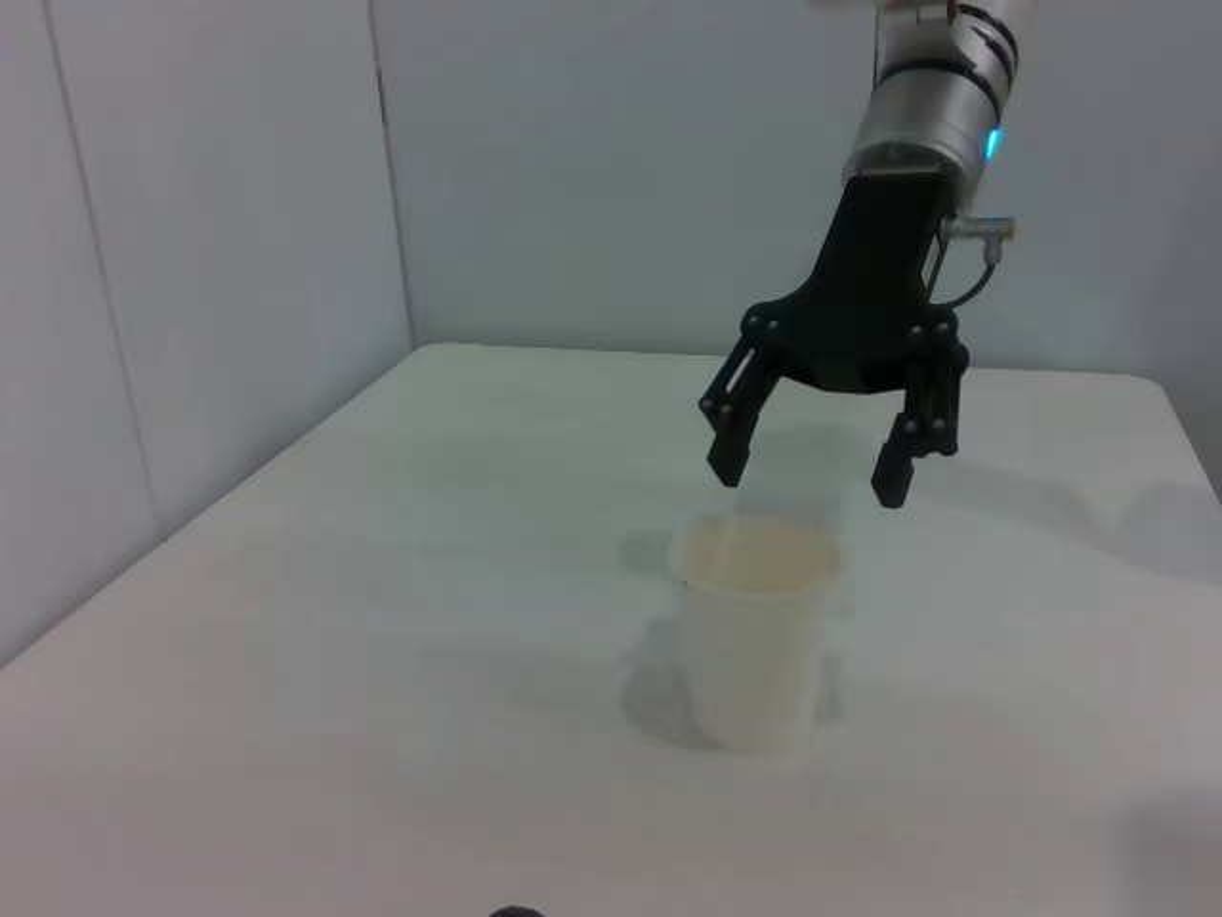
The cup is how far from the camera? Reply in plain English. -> It's 17.7 inches away.
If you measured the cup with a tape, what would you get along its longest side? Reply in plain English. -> It comes to about 3.9 inches.
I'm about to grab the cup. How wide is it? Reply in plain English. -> About 2.5 inches.
